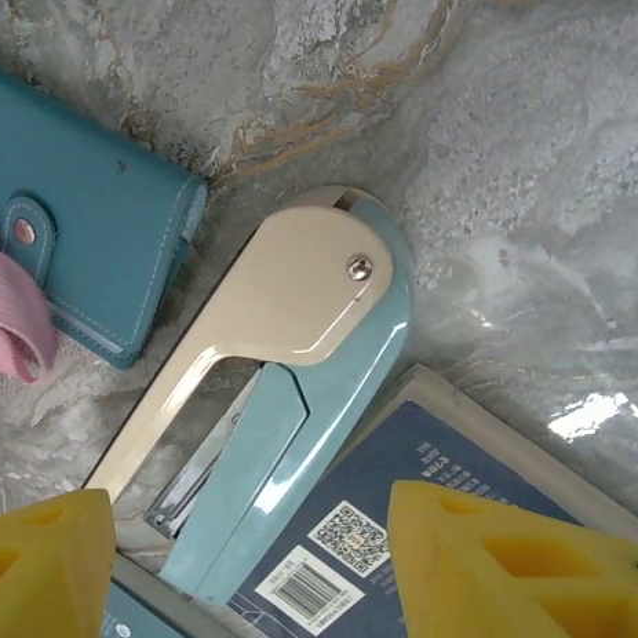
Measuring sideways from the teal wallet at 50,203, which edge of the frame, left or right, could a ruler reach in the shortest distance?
left
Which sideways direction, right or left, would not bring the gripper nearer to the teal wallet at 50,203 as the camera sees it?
right
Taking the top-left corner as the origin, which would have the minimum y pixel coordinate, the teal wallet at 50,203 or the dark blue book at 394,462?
the teal wallet
